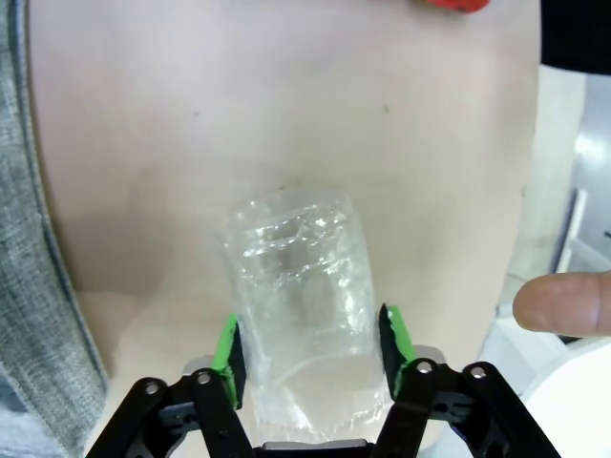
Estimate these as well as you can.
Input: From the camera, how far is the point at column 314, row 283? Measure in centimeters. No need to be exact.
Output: 16 centimeters
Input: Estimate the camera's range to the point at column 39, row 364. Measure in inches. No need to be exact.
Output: 5 inches
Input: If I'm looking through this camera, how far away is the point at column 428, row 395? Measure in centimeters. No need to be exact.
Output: 9 centimeters
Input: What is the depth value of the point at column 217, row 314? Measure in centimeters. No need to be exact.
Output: 19 centimeters
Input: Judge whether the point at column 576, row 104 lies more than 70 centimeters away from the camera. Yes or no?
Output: Yes
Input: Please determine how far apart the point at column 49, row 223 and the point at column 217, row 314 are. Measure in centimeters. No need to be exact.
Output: 10 centimeters
